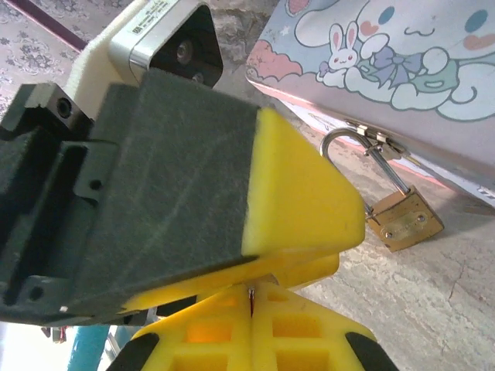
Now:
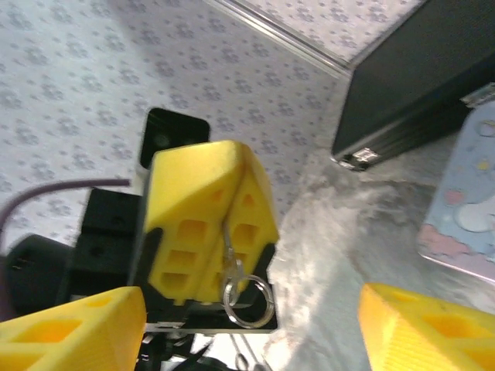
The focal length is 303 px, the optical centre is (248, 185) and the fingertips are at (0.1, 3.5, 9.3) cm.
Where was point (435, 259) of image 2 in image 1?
[260, 83]
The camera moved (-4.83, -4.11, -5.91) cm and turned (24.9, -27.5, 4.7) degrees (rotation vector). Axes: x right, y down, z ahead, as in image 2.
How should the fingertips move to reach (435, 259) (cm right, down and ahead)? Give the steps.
Match in image 1: (260, 83)
Lens distortion: small
Corrected for the turn = (260, 83) rotated by (-24.9, 27.5, -4.7) degrees = (414, 209)
Shift in y = 209 - 259 = -50 px
Pixels from centre = 209 - 185 = 24 px
Depth = (focal length * move down - pixels from centre * move ahead) / shift = (303 * (-4.11) - 24 * (-5.91)) / (-50) = (-1245.33 - (-141.84)) / (-50) = -1103.49 / (-50) = 22.1 cm
Right of the camera = (x - centre x) * depth / focal length = (435 - 248) * 22.1 / 303 = 13.6 cm
Down from the camera = (y - centre y) * depth / focal length = (259 - 185) * 22.1 / 303 = 5.4 cm
Offset = (right, down, depth) - fingertips = (13.6, 5.4, 22.1) - (0.1, 3.5, 9.3) = (13.5, 1.9, 12.8) cm
Would closing now pinch that exact spot? no
